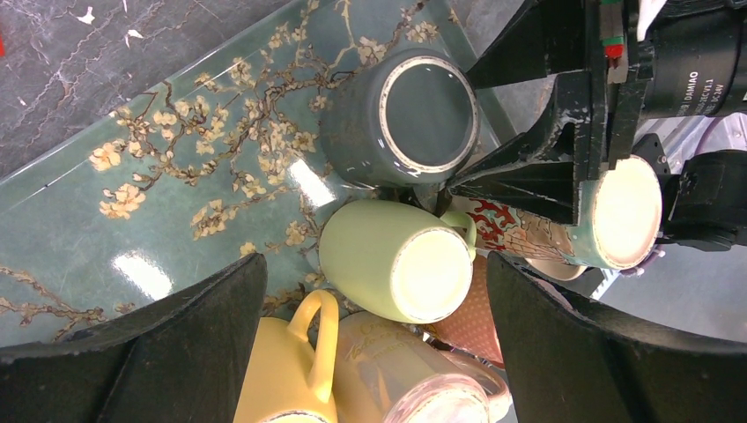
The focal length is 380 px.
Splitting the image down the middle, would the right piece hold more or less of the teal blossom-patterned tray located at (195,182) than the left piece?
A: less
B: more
A
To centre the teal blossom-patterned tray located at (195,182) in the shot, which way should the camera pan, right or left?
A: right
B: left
B
